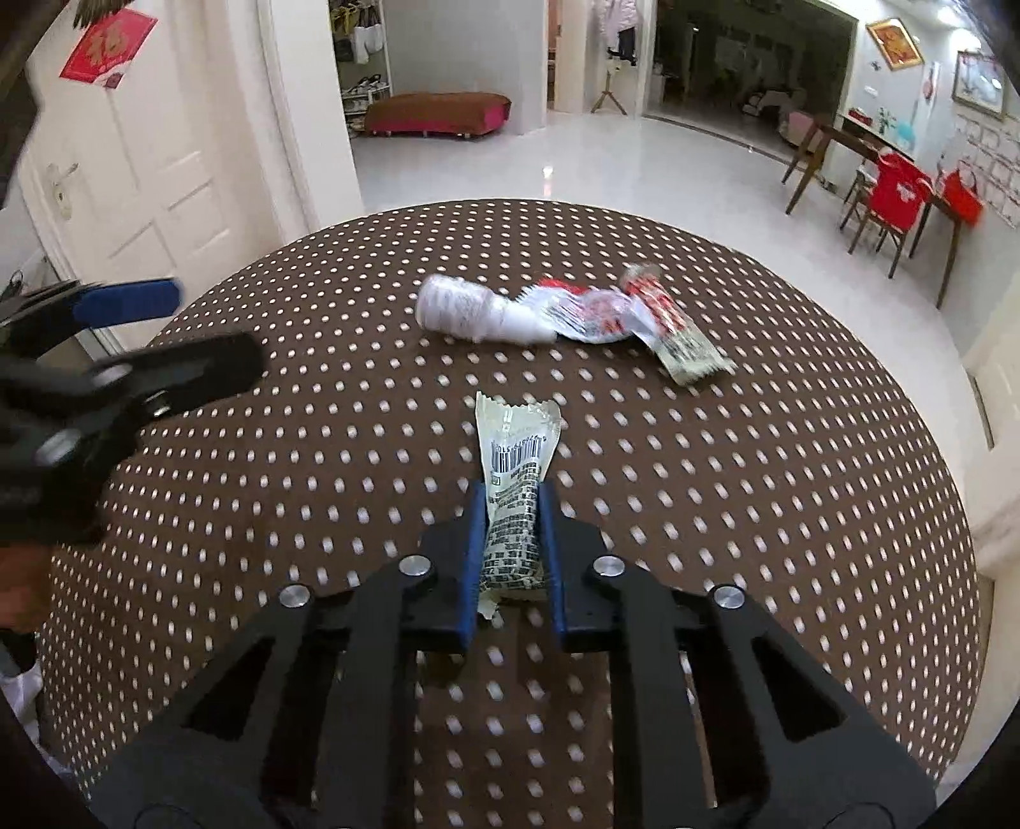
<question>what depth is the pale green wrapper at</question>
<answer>5 inches.</answer>
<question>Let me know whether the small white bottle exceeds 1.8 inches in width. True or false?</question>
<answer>False.</answer>
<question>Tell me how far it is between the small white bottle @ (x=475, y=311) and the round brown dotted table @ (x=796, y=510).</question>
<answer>6 inches.</answer>
